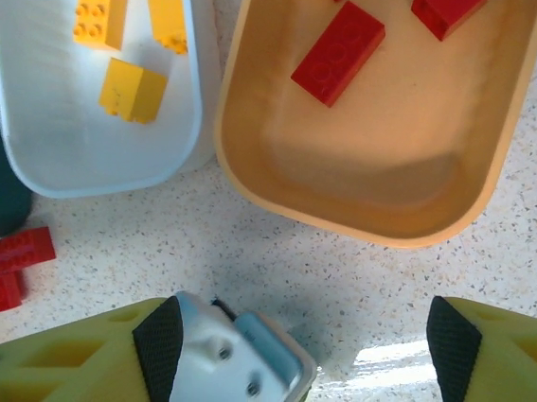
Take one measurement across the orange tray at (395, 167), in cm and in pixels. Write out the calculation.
Actual span ≈ 16.3 cm
Edge pixels: (234, 36), (519, 107)
Span in pixels = √((519 − 234)² + (107 − 36)²) = 294 px
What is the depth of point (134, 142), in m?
0.315
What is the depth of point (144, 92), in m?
0.287
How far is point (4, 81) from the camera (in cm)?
27.4
